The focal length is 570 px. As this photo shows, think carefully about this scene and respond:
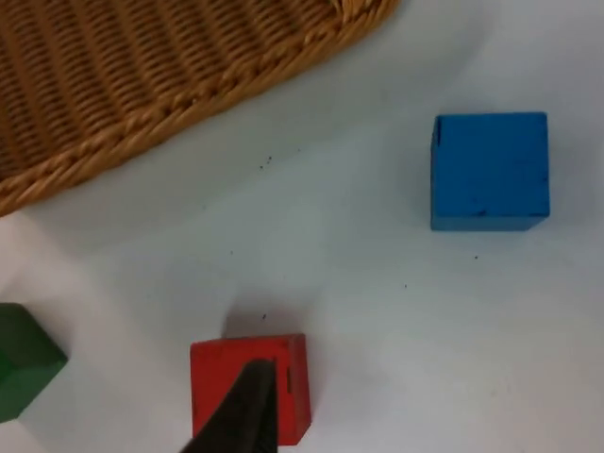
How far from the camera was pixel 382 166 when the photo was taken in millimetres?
320

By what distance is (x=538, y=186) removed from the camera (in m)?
0.257

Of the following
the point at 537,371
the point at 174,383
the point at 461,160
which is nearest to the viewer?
the point at 461,160

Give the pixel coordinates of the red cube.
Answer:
(283, 378)

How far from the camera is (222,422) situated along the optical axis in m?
0.091

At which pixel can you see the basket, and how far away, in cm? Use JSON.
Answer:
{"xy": [142, 76], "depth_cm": 34.0}

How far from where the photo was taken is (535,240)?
30.2 centimetres

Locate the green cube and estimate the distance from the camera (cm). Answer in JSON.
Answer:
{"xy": [24, 373], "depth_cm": 30.2}

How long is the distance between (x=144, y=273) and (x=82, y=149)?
3.37 inches

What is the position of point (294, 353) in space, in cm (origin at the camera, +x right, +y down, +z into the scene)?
(-0.3, 5.4, 28.0)

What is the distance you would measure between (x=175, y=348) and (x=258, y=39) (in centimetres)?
18.4

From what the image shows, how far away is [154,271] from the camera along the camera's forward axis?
0.335 meters

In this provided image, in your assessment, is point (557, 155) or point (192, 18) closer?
point (557, 155)

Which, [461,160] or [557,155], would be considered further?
[557,155]

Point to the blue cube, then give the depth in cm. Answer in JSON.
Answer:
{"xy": [491, 170], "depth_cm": 26.1}

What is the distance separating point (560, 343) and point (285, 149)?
179mm

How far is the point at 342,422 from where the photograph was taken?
0.306m

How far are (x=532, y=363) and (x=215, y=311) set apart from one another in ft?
0.558

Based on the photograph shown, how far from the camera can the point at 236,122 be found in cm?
33.8

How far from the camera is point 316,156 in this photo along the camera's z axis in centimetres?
32.7

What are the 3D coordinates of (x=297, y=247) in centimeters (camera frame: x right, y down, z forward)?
(-0.2, 0.3, 32.2)
